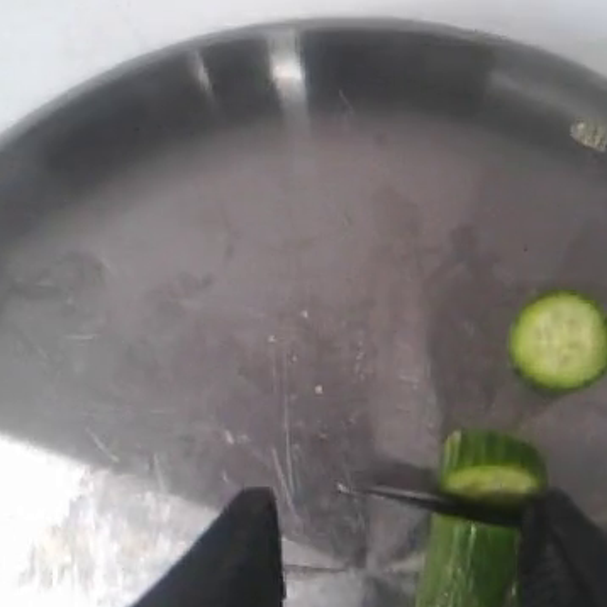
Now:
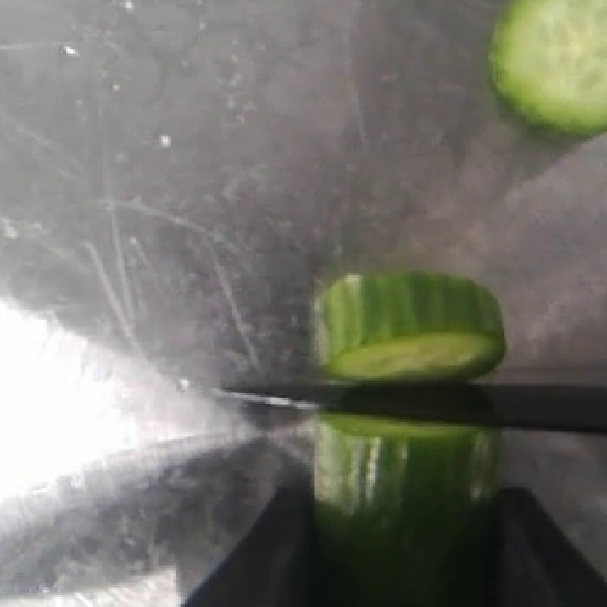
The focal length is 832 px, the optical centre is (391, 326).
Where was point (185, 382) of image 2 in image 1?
[321, 534]
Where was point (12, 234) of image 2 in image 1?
[231, 441]
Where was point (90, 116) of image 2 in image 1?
[279, 374]
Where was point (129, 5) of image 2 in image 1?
[305, 314]
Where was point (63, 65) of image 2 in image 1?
[267, 346]
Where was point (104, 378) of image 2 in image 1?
hidden
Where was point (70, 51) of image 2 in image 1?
[271, 339]
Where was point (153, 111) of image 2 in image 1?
[313, 372]
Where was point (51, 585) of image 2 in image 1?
out of view
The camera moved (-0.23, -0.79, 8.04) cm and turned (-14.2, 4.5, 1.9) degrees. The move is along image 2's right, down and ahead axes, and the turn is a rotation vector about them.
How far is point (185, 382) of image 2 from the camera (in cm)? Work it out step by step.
Match in image 1: (321, 534)
Lens distortion: small
With the camera's turn undone = (321, 534) rotated by (14.2, -4.5, -1.9) degrees = (261, 328)
Parallax in x = 261 − 185 = 76 px
Pixels from centre = 261 − 391 = -130 px
Depth = (focal length × move right − pixels from centre × move ahead) ÷ parallax = (832 × (-0.23) − (-130) × 8.04) ÷ 76 = (-191.36 − (-1045.2)) ÷ 76 = 853.84 ÷ 76 = 11.2 cm
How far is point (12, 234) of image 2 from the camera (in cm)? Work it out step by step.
Match in image 1: (231, 441)
Lens distortion: small
With the camera's turn undone = (231, 441) rotated by (14.2, -4.5, -1.9) degrees = (163, 240)
Parallax in x = 163 − 12 = 151 px
Pixels from centre = 163 − 391 = -228 px
Depth = (focal length × move right − pixels from centre × move ahead) ÷ parallax = (832 × (-0.23) − (-228) × 8.04) ÷ 151 = (-191.36 − (-1833.12)) ÷ 151 = 1641.76 ÷ 151 = 10.9 cm
